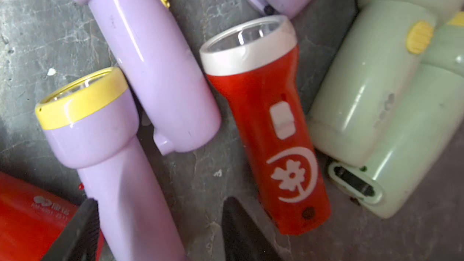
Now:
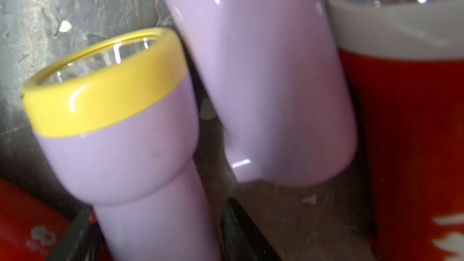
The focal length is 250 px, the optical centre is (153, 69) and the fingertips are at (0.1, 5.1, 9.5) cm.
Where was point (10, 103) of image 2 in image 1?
[11, 127]
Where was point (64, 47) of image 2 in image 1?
[51, 85]
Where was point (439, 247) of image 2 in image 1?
[273, 179]
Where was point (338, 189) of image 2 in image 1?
[233, 164]
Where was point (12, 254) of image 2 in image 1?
[20, 215]
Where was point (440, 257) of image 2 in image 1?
[276, 185]
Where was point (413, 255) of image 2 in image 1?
[267, 188]
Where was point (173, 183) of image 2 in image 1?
[127, 150]
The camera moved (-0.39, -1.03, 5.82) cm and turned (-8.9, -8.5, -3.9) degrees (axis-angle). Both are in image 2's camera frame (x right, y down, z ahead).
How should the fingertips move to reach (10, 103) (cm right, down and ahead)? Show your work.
In image 1: (11, 127)
Lens distortion: small
Corrected for the turn = (11, 127) rotated by (8.9, 8.5, 3.9) degrees = (57, 77)
Disparity in x = 57 - 10 = 47 px
Pixels from centre = 57 - 153 = -96 px
Depth = (focal length · move right - pixels from centre · move ahead) / disparity = (250 · (-0.39) - (-96) · 5.82) / 47 = (-97.5 - (-558.72)) / 47 = 461.22 / 47 = 9.8 cm
Right of the camera ≈ -5.7 cm
Down from the camera ≈ 1.2 cm
From the fingertips = (right, down, depth) - fingertips = (-5.7, 1.2, 9.8) - (0.1, 5.1, 9.5) = (-5.8, -3.9, 0.3) cm
Would the fingertips close on that exact spot? no
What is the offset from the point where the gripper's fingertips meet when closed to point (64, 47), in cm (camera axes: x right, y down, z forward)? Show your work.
In image 1: (51, 85)
Lens distortion: small
Corrected for the turn = (51, 85) rotated by (8.9, 8.5, 3.9) degrees = (92, 41)
Disparity in x = 92 - 64 = 28 px
Pixels from centre = 92 - 153 = -61 px
Depth = (focal length · move right - pixels from centre · move ahead) / disparity = (250 · (-0.39) - (-61) · 5.82) / 28 = (-97.5 - (-355.02)) / 28 = 257.52 / 28 = 9.2 cm
Right of the camera = (x - centre x) · depth / focal length = (64 - 153) · 9.2 / 250 = -3.3 cm
Down from the camera = (y - centre y) · depth / focal length = (47 - 69) · 9.2 / 250 = -0.8 cm
From the fingertips = (right, down, depth) - fingertips = (-3.3, -0.8, 9.2) - (0.1, 5.1, 9.5) = (-3.4, -5.9, -0.3) cm
Would the fingertips close on that exact spot? no
